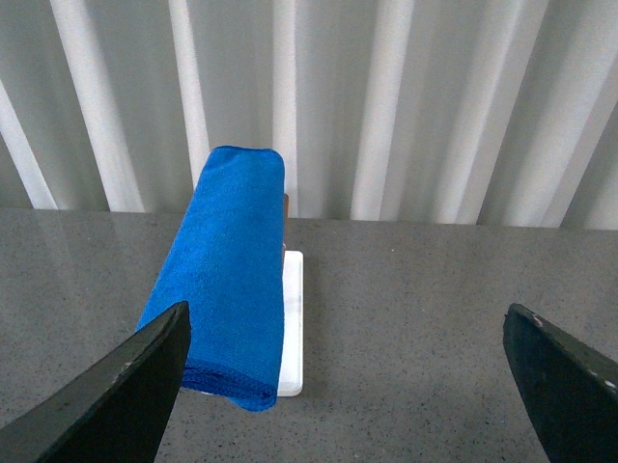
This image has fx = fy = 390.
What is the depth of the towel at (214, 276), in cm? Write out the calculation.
True size ≈ 10.2 cm
Endpoints: (159, 272), (282, 281)
Size in the image = √((282 - 159)² + (281 - 272)²) = 123 px
Depth = focal length × true size / size in the image = 390 × 10.2 / 123 = 32.3 cm
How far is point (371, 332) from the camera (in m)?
0.471
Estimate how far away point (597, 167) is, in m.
0.678
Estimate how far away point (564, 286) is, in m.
0.568
